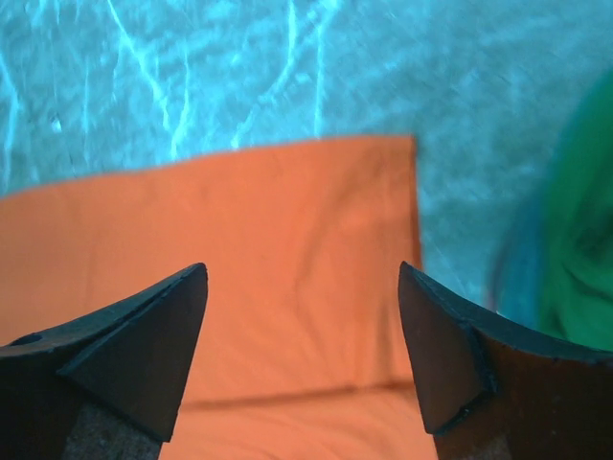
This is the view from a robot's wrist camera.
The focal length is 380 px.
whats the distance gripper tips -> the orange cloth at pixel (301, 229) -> 120 millimetres
